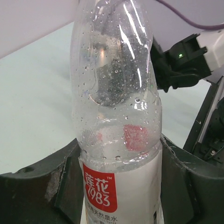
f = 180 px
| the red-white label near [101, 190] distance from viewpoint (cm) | 10.4 |
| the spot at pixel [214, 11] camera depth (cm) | 61.6 |
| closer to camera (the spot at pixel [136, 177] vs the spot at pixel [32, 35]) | spot at pixel [136, 177] |
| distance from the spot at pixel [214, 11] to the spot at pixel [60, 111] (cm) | 63.0 |
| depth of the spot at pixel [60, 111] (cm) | 57.0 |
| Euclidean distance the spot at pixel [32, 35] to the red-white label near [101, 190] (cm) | 81.5 |
